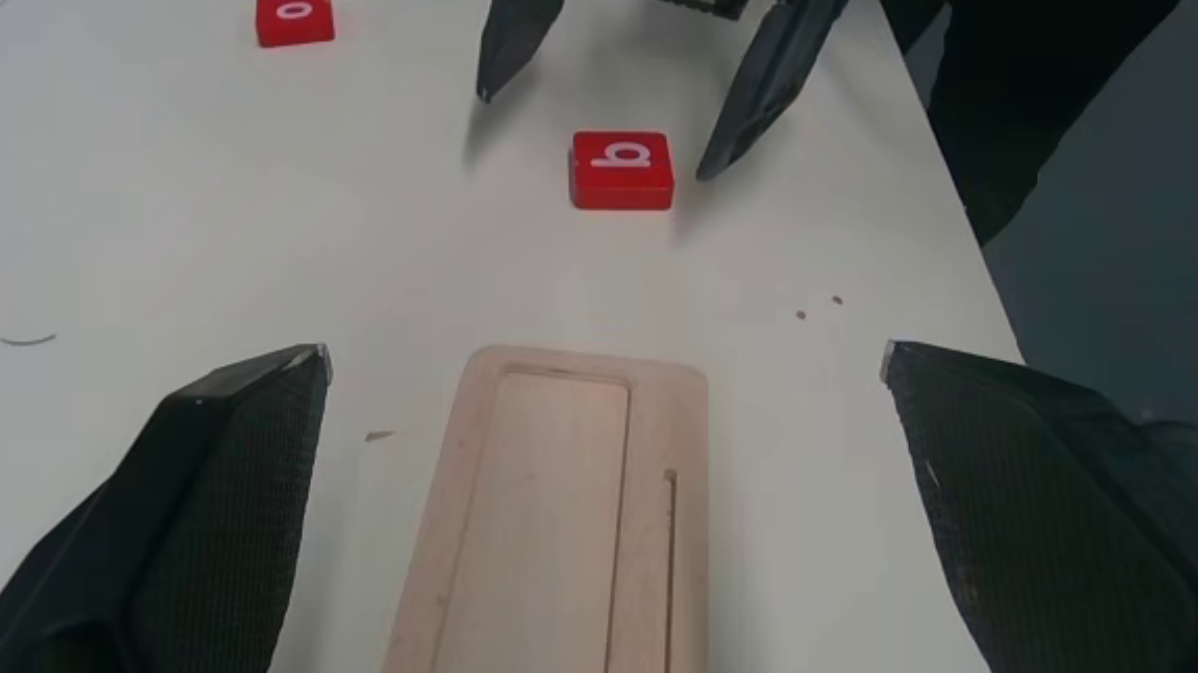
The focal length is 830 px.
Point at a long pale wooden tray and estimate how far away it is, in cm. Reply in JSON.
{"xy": [548, 644], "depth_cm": 15.7}
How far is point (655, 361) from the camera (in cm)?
20.7
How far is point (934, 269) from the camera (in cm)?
23.7
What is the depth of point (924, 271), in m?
0.236
